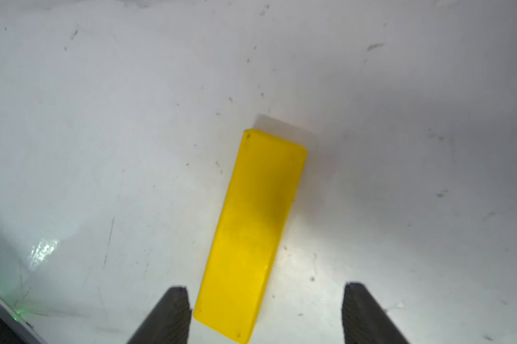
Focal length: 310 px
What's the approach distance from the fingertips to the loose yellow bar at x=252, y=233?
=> Something like 4.8 centimeters.
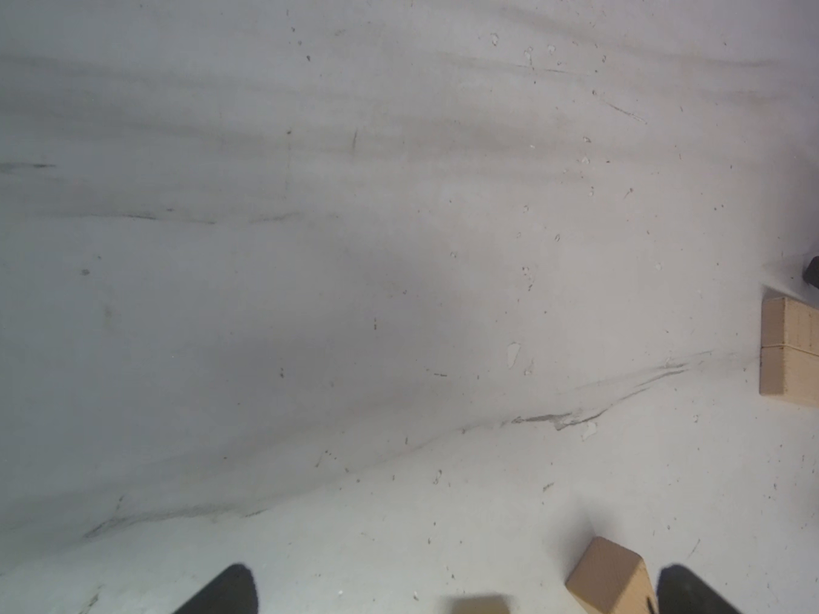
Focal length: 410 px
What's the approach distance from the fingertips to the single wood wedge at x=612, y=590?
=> Something like 4.9 centimeters.
